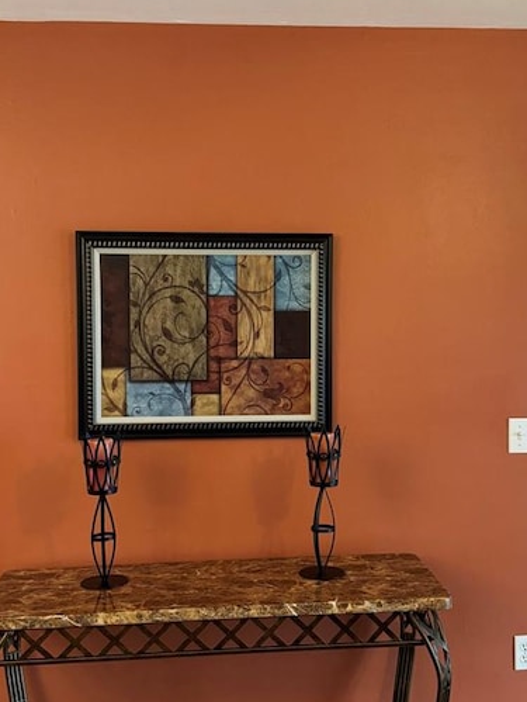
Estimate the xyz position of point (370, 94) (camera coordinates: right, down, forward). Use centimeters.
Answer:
(33, -80, 258)

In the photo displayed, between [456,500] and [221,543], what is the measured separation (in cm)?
76

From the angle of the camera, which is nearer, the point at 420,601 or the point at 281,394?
the point at 420,601

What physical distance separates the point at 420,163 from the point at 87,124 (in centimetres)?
104

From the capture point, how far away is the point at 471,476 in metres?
2.63

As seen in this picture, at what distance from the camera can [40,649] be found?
7.77ft

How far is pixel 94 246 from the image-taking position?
2501mm

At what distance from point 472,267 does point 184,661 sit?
5.03 feet

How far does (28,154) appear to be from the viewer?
2.51m

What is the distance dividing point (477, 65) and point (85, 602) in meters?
1.98

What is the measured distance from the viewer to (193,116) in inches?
100

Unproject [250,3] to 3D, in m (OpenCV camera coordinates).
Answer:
(-0.04, -1.00, 2.38)

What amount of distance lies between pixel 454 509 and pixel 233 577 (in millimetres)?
758

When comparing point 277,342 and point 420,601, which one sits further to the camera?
point 277,342

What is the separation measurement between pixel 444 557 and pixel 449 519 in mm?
123

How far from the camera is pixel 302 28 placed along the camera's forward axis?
2.56 m

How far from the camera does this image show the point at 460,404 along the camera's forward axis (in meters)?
2.62

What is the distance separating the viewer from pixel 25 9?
2.40 metres

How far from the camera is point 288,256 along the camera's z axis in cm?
255

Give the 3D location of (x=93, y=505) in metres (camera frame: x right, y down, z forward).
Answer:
(-0.52, 0.47, 2.53)
